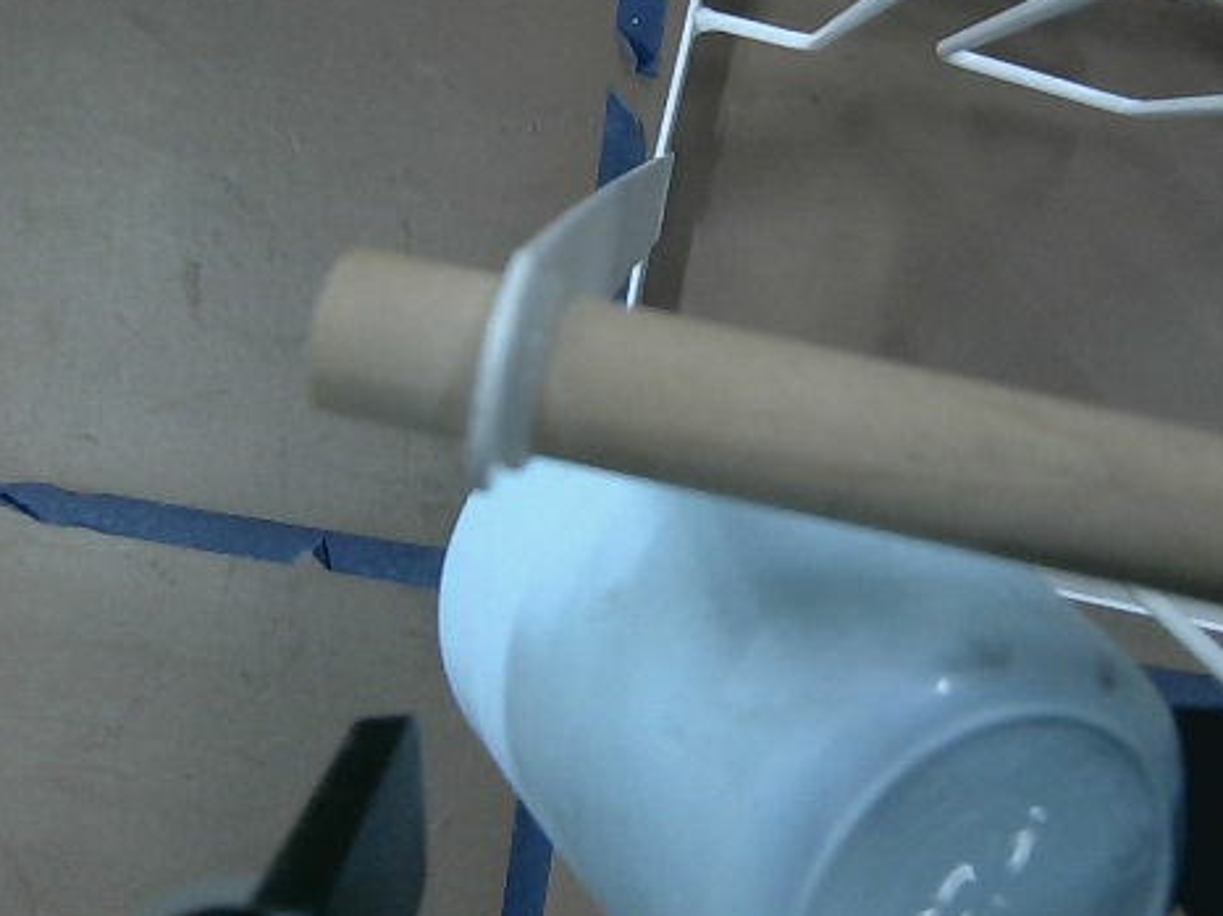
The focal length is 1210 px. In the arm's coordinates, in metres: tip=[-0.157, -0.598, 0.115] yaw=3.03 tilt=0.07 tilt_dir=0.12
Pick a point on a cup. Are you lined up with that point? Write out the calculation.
Cup: at (770, 720)
Spot straight below the gripper: (785, 503)
Gap right in the image ~ -0.002 m
Gap up in the image ~ 0.020 m (measured in the arm's xy plane; from this camera angle, the point appears below the landing spot)
Image right, in the arm's axes = (cos(yaw), sin(yaw)) = (cos(3.03), sin(3.03)) = (-0.994, 0.111)
Image up, in the arm's axes = (-sin(yaw), cos(yaw)) = (-0.111, -0.994)
Move = gap right * image right + gap up * image up = -0.002 * (-0.994, 0.111) + 0.020 * (-0.111, -0.994) = (0.000, -0.020) m
Goal = tip + move = (-0.157, -0.598) + (0.000, -0.020) = (-0.157, -0.618) m
Distance to move = sqrt(0.000**2 + (-0.020)**2) = 0.02000 m
Lined up (within 0.02 m)? 0.02000 >= 0.02, so no
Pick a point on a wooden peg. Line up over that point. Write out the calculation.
Wooden peg: at (1032, 458)
Spot straight below the gripper: (785, 503)
Gap right in the image ~ 0.018 m
Gap up in the image ~ 0.054 m
Image right, in the arm's axes = (cos(yaw), sin(yaw)) = (cos(3.03), sin(3.03)) = (-0.994, 0.111)
Image up, in the arm's axes = (-sin(yaw), cos(yaw)) = (-0.111, -0.994)
Move = gap right * image right + gap up * image up = 0.018 * (-0.994, 0.111) + 0.054 * (-0.111, -0.994) = (-0.024, -0.052) m
Goal = tip + move = (-0.157, -0.598) + (-0.024, -0.052) = (-0.181, -0.650) m
Distance to move = sqrt((-0.024)**2 + (-0.052)**2) = 0.057 m
Lined up to begin with (within 0.02 m)? 0.057 >= 0.02, so no
